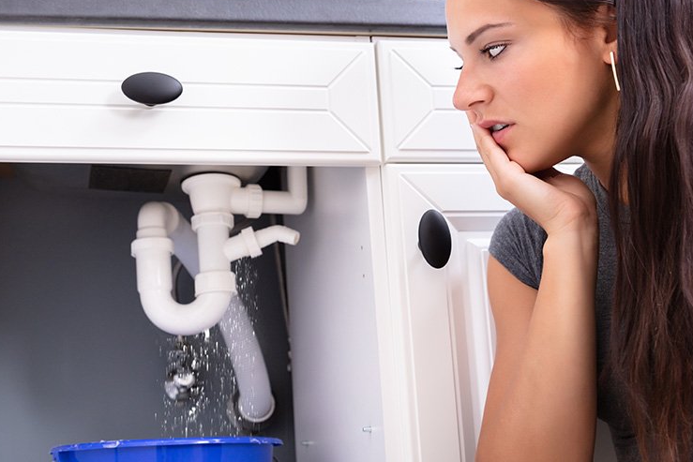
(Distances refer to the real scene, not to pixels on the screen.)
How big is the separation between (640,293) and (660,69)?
0.21m

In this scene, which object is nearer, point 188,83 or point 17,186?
point 188,83

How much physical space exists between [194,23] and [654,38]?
52 cm

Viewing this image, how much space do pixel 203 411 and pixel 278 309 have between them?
0.73 ft

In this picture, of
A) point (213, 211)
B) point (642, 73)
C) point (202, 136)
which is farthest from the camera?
point (213, 211)

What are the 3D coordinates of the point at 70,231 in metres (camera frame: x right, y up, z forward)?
(-0.47, 0.00, 1.54)

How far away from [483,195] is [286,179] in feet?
1.47

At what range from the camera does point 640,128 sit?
2.84ft

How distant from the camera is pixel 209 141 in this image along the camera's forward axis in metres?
1.07

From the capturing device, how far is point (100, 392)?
1495 millimetres

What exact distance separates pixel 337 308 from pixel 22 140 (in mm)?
480

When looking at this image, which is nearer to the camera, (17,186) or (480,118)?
(480,118)

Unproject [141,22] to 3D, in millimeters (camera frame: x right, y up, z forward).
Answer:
(-245, 249, 1091)

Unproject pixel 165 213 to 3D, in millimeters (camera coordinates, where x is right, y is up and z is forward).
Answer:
(-264, 26, 1334)

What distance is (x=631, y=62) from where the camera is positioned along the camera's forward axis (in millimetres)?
889

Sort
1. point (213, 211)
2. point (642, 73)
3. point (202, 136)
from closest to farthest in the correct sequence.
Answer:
point (642, 73) < point (202, 136) < point (213, 211)

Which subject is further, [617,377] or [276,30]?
[276,30]

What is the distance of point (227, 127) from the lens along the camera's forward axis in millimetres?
1078

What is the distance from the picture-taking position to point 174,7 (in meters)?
1.10

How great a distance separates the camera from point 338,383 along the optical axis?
4.14 ft

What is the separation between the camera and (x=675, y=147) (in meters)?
0.85

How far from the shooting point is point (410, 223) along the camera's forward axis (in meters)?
1.10
